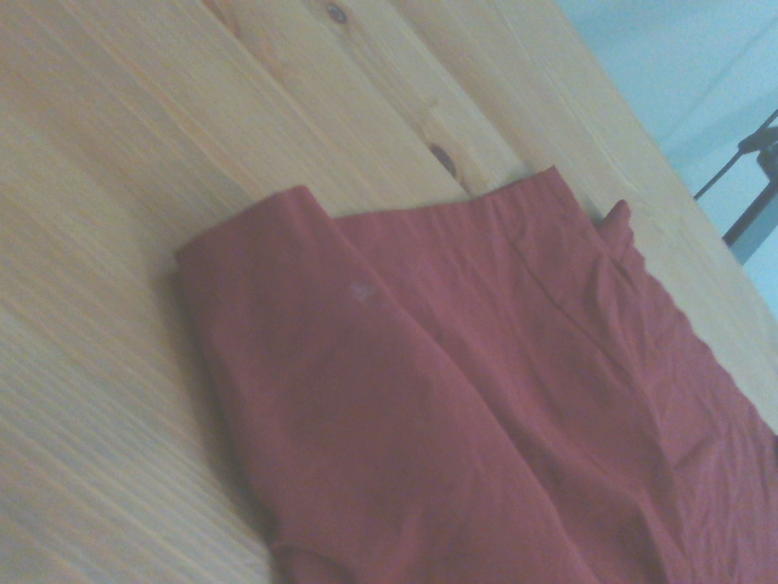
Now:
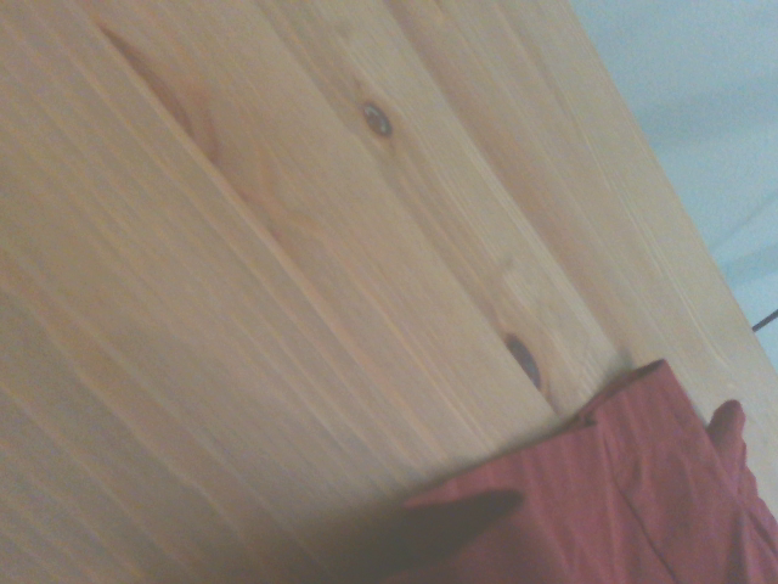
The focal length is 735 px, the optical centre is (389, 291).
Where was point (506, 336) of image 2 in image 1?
[430, 144]
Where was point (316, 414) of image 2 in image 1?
[304, 165]
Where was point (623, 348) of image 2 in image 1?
[529, 163]
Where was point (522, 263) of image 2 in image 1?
[444, 103]
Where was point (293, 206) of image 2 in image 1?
[284, 60]
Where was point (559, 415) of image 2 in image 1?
[470, 194]
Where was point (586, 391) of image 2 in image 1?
[494, 185]
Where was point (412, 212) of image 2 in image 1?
[360, 67]
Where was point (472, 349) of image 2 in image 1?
[404, 149]
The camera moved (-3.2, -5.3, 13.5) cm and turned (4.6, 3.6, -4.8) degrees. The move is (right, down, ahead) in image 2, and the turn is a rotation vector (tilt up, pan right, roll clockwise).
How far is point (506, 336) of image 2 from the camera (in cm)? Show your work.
Match in image 1: (430, 144)
Lens distortion: small
Corrected for the turn = (430, 144) rotated by (-4.6, -3.6, 4.8) degrees = (393, 207)
Shift in y = 207 − 336 = -129 px
Pixels from centre = 207 − 291 = -84 px
Depth = (focal length × move down − pixels from centre × move ahead) ÷ shift = (735 × (-5.3) − (-84) × 13.5) ÷ (-129) = (-3895.5 − (-1134)) ÷ (-129) = -2761.5 ÷ (-129) = 21.4 cm
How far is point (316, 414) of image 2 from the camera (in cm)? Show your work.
Match in image 1: (304, 165)
Lens distortion: small
Corrected for the turn = (304, 165) rotated by (-4.6, -3.6, 4.8) degrees = (266, 216)
Shift in y = 216 − 414 = -198 px
Pixels from centre = 216 − 291 = -75 px
Depth = (focal length × move down − pixels from centre × move ahead) ÷ shift = (735 × (-5.3) − (-75) × 13.5) ÷ (-198) = (-3895.5 − (-1012.5)) ÷ (-198) = -2883 ÷ (-198) = 14.6 cm
